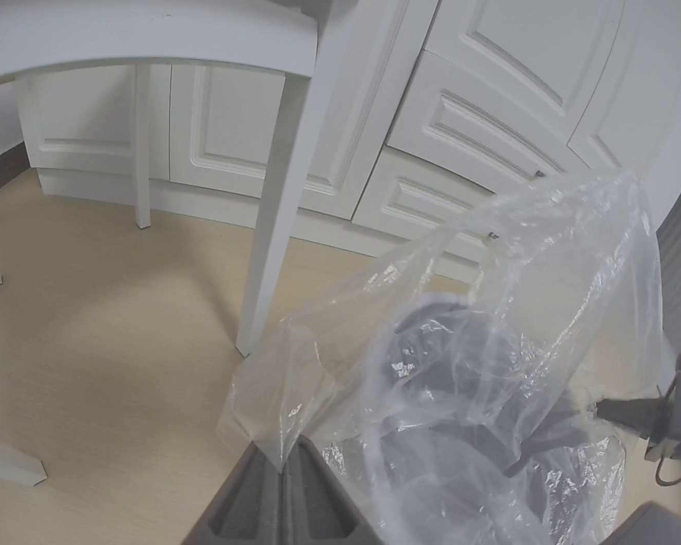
Weighing the spot at [157, 264] against the spot at [459, 174] for camera distance, the nearer is the spot at [157, 264].
The spot at [106, 475] appears at a camera distance of 17 cm.
Depth comparison of the spot at [309, 87] and the spot at [272, 66]: the farther is the spot at [309, 87].
The camera's distance to the spot at [181, 293] comes out to 39 cm.
The spot at [203, 469] lies at roughly 23 cm from the camera.
